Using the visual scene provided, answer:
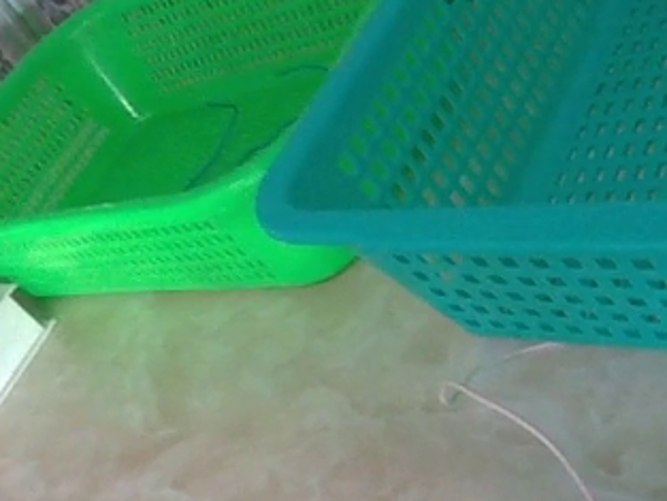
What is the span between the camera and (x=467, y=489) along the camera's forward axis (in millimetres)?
304

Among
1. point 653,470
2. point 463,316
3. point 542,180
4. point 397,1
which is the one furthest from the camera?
point 542,180

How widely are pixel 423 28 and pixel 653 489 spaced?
20.7 cm

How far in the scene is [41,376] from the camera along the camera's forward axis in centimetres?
51.1

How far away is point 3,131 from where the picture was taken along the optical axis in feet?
2.033

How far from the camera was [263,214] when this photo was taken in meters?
0.299

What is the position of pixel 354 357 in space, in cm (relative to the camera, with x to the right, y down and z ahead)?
(1.0, 4.9, 38.3)

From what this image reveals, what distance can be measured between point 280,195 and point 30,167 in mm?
393

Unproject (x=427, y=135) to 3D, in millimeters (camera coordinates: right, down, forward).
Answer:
(39, -48, 359)

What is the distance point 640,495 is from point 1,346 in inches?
15.50

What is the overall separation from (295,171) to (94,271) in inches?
8.82

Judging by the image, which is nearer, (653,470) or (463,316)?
(653,470)

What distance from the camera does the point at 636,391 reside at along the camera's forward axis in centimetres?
29.9

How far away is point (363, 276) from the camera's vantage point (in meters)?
0.421

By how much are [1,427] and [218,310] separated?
0.160 metres

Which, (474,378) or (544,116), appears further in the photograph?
(544,116)

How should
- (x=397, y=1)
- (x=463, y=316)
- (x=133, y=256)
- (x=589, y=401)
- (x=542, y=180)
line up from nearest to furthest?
(x=589, y=401)
(x=463, y=316)
(x=397, y=1)
(x=542, y=180)
(x=133, y=256)

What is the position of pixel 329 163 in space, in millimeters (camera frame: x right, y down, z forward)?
(-2, -33, 322)

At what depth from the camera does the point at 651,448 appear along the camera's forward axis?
0.280 metres

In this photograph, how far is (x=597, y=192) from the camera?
14.64 inches

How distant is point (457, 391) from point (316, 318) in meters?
0.099

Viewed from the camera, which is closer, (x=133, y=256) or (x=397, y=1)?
(x=397, y=1)

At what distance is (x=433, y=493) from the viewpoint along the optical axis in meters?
0.310
